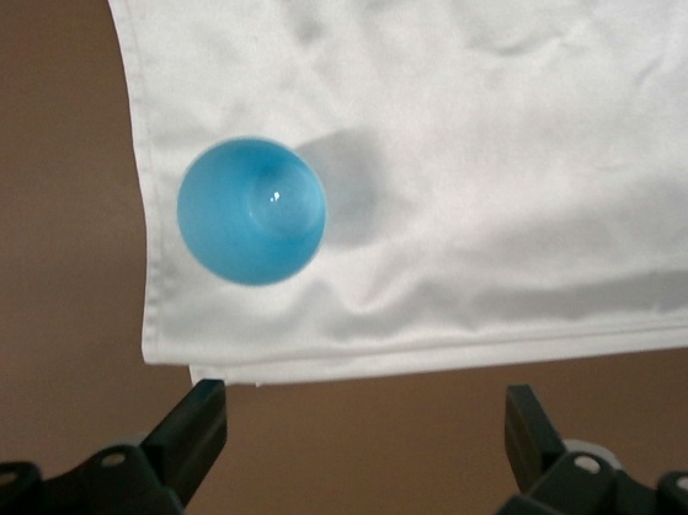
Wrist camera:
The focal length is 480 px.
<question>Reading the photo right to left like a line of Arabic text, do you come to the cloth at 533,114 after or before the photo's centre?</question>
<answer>before</answer>
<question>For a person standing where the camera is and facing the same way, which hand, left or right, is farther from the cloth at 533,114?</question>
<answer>left</answer>
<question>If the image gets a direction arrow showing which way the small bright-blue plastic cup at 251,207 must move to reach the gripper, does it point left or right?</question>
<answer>right</answer>
